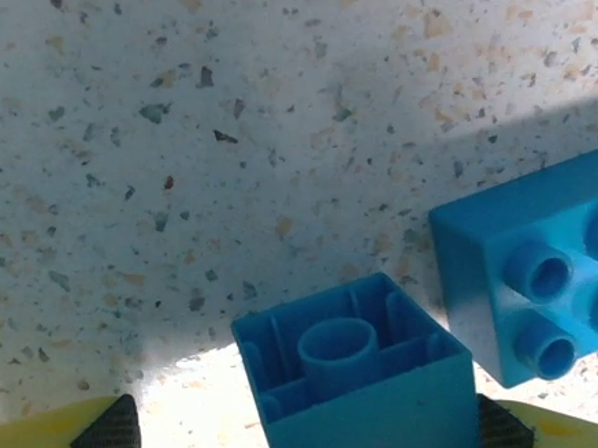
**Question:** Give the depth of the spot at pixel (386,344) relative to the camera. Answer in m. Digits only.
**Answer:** 0.103

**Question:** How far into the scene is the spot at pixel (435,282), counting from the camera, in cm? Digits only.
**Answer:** 10.9

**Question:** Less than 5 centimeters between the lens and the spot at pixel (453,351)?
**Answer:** no

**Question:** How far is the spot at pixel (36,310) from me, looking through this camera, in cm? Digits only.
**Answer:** 9.0

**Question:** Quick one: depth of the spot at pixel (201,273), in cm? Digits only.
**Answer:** 9.6

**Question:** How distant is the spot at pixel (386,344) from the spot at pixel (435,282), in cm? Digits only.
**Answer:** 1.7

